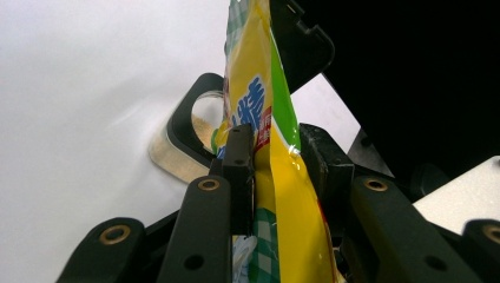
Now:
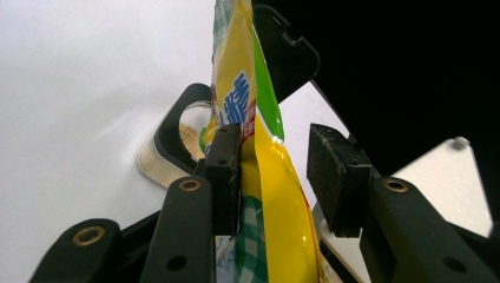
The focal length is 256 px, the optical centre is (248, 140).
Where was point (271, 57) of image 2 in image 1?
[285, 46]
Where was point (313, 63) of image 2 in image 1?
[327, 52]
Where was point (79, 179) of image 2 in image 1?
[94, 167]
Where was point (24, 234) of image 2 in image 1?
[43, 218]
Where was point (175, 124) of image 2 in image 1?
[187, 114]
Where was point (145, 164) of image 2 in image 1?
[157, 153]
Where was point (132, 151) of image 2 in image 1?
[145, 140]
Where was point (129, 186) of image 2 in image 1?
[141, 175]
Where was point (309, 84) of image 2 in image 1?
[321, 76]
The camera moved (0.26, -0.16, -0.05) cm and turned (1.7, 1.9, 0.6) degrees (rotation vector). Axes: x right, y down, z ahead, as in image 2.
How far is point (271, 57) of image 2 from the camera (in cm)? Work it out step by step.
Match in image 1: (285, 46)
Lens distortion: small
With the camera's turn undone = (285, 46) rotated by (-1.7, -1.9, -0.6) degrees = (275, 55)
Shift in x = 275 − 271 = 4 px, too small to triangulate
Depth ≈ 20.4 cm
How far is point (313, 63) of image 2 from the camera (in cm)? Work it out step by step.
Match in image 1: (327, 52)
Lens distortion: small
With the camera's turn undone = (327, 52) rotated by (-1.7, -1.9, -0.6) degrees = (316, 60)
Shift in x = 316 − 313 = 3 px, too small to triangulate
Depth ≈ 19.9 cm
